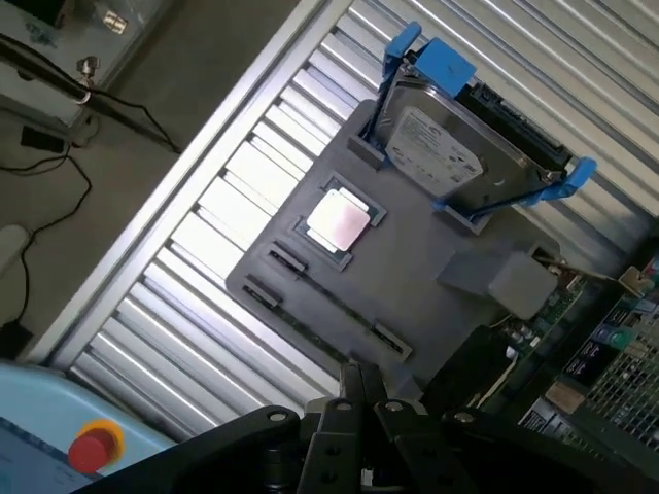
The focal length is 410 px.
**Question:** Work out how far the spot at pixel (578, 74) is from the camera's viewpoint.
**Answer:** Somewhere near 35.7 cm.

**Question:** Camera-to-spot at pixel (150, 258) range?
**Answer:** Depth: 36.1 cm.

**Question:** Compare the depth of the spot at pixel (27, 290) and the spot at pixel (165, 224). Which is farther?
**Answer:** The spot at pixel (27, 290) is deeper.

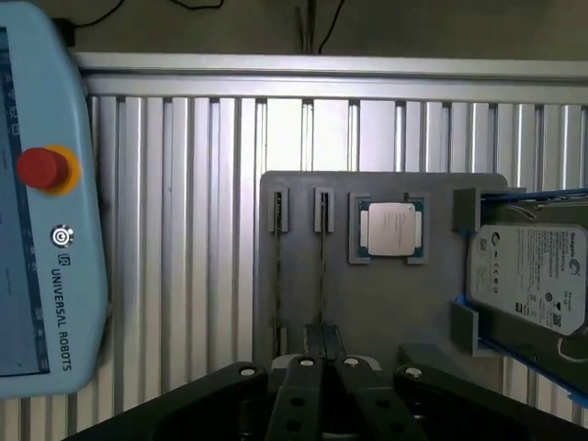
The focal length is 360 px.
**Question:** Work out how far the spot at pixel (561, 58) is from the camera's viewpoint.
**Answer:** Somewhere near 114.9 cm.

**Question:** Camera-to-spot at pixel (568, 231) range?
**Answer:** Depth: 19.2 cm.

